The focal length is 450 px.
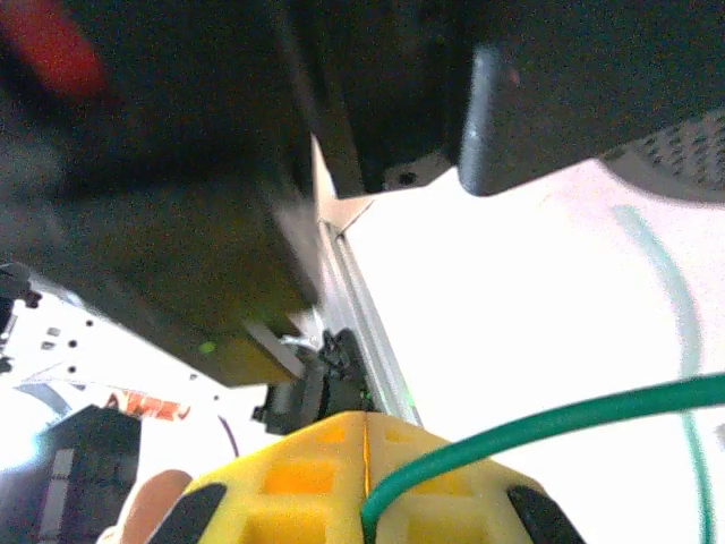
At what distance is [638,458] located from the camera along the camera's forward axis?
1.026ft

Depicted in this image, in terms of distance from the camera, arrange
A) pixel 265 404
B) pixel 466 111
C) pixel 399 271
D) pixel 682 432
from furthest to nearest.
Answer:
1. pixel 399 271
2. pixel 265 404
3. pixel 682 432
4. pixel 466 111

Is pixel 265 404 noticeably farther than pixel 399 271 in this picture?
No

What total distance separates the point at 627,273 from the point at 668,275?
0.030 m

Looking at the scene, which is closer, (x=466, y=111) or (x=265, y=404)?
(x=466, y=111)

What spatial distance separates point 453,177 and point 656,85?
505 millimetres

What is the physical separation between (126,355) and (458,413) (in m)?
0.295

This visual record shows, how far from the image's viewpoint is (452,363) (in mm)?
449

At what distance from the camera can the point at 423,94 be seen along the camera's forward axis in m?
0.055

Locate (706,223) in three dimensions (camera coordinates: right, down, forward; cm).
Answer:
(26.3, -3.7, 33.4)

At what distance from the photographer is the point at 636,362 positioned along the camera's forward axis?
33.5cm

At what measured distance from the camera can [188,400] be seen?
372 mm

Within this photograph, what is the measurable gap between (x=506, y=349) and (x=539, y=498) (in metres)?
0.373

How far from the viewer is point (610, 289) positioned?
0.367 m

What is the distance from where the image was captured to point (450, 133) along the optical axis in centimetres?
6.0

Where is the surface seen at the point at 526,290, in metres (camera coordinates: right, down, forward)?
(0.157, 0.018, 0.420)

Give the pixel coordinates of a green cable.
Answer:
(544, 422)

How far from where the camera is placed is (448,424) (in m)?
0.428
